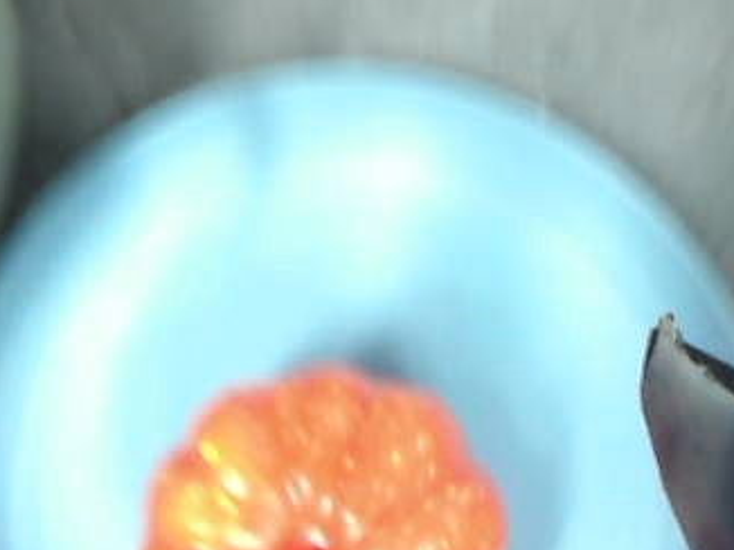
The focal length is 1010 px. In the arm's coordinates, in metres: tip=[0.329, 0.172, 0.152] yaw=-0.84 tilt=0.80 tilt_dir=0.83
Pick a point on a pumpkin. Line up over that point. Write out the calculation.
Pumpkin: at (325, 526)
Going straight down, the gripper lands at: (323, 448)
Offset right in the image ≈ 0.000 m
Offset up in the image ≈ -0.015 m
Image right, in the arm's axes = (cos(yaw), sin(yaw)) = (cos(-0.84), sin(-0.84)) = (0.667, -0.745)
Image up, in the arm's axes = (-sin(yaw), cos(yaw)) = (0.745, 0.667)
Move = offset right · image right + offset up · image up = 0.000 · (0.667, -0.745) + (-0.015) · (0.745, 0.667) = (-0.011, -0.010) m
New position = tip + move = (0.329, 0.172) + (-0.011, -0.010) = (0.318, 0.162) m
Length of the move = √((-0.011)² + (-0.010)²) = 0.015 m
Lined up before the move (within 0.02 m)? 0.015 < 0.02, so yes
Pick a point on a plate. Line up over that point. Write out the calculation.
Plate: at (320, 208)
Going straight down, the gripper lands at: (323, 448)
Offset right in the image ≈ -0.004 m
Offset up in the image ≈ 0.072 m
Image right, in the arm's axes = (cos(yaw), sin(yaw)) = (cos(-0.84), sin(-0.84)) = (0.667, -0.745)
Image up, in the arm's axes = (-sin(yaw), cos(yaw)) = (0.745, 0.667)
Move = offset right · image right + offset up · image up = -0.004 · (0.667, -0.745) + 0.072 · (0.745, 0.667) = (0.051, 0.051) m
New position = tip + move = (0.329, 0.172) + (0.051, 0.051) = (0.380, 0.223) m
Length of the move = √(0.051² + 0.051²) = 0.072 m
Lined up before the move (within 0.02 m)? 0.072 ≥ 0.02, so no
